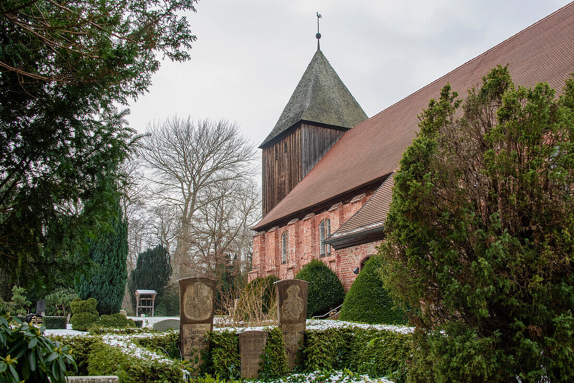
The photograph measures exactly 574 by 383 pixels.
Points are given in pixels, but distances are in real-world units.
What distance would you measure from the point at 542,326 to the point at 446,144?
1859 millimetres

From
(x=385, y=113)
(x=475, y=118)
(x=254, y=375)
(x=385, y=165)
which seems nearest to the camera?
(x=475, y=118)

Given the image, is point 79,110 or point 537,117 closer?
point 537,117

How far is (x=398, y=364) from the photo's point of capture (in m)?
5.42

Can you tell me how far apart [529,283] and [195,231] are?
872 inches

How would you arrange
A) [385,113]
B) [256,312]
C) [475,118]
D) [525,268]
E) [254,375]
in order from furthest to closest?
1. [385,113]
2. [256,312]
3. [254,375]
4. [475,118]
5. [525,268]

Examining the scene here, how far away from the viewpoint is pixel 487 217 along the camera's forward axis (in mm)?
3887

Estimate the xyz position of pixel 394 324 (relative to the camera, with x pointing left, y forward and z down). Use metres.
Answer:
(-2.31, 8.75, 2.84)

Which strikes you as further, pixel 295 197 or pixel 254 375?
pixel 295 197

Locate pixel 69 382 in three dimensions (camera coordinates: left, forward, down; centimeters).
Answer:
(193, 363, 169)

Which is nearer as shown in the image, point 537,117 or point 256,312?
point 537,117

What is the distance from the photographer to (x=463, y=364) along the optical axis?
137 inches

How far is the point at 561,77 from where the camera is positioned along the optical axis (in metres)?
9.27

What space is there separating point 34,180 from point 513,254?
4752 millimetres

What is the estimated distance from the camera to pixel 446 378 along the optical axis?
3584 mm

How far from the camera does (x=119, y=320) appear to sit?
547 inches

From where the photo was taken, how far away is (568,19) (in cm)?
1145

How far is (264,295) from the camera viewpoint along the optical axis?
14.7m

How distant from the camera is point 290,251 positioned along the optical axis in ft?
59.0

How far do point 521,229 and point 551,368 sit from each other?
115cm

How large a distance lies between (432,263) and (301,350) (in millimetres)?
3917

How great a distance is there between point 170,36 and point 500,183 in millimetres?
4133

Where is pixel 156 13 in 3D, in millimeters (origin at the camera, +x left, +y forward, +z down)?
(1528, 4781, -2077)
